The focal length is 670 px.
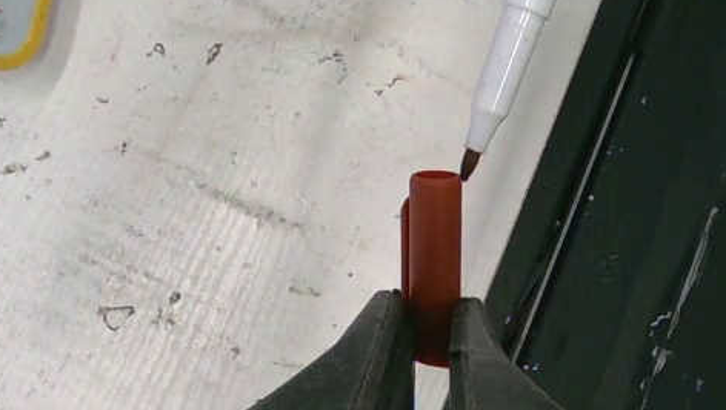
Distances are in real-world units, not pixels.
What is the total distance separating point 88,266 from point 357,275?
0.371 feet

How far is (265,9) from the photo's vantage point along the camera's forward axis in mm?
316

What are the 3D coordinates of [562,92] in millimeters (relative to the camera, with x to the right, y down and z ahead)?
(98, -55, 318)

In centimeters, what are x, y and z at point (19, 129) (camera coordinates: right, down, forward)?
(-14.3, -3.1, 30.4)

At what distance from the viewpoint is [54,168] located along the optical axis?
302 millimetres

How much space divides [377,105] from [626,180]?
127mm

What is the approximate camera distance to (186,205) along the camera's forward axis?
30.3 centimetres

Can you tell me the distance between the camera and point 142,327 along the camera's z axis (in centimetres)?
29.5

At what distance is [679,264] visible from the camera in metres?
0.31

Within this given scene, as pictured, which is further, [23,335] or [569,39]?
[569,39]

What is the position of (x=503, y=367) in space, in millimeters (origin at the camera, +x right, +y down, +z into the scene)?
(21, 24, 97)

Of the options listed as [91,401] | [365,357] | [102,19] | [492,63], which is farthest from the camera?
[102,19]

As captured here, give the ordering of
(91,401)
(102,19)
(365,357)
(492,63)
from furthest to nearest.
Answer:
(102,19), (91,401), (492,63), (365,357)

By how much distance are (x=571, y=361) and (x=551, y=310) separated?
0.03m

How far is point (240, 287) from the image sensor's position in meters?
0.30

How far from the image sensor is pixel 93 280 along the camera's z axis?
297 mm

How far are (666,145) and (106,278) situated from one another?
267 mm

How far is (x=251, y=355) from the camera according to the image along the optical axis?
296 mm

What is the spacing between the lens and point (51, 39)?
30.9 centimetres

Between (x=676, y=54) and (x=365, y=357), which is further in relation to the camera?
(x=676, y=54)

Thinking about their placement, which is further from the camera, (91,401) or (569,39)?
(569,39)

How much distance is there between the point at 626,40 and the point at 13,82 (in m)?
0.28

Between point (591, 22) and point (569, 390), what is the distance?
0.595ft
